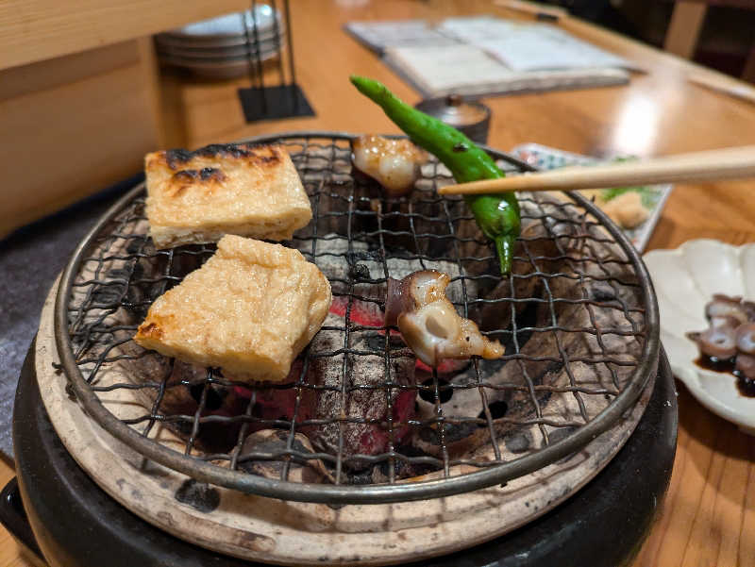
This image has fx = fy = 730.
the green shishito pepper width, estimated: 15 mm.
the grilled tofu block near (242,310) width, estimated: 47 mm.
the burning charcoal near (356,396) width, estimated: 34 mm.
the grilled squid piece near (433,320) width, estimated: 26 mm.
